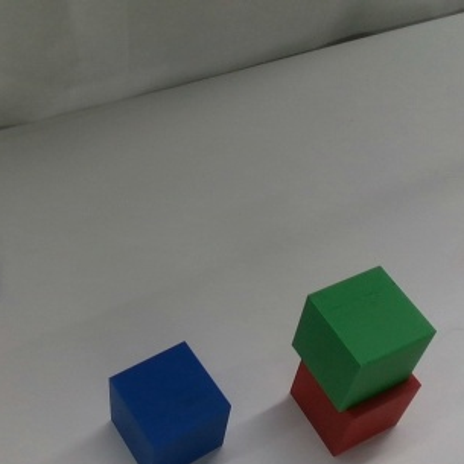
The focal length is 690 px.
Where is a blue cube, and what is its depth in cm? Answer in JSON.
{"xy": [169, 411], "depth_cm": 36.1}
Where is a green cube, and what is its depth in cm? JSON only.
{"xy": [364, 335], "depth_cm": 33.3}
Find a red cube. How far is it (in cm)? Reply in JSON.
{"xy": [355, 411], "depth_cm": 36.5}
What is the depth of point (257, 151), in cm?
54.4
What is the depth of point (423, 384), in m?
0.43
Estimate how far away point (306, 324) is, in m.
0.36
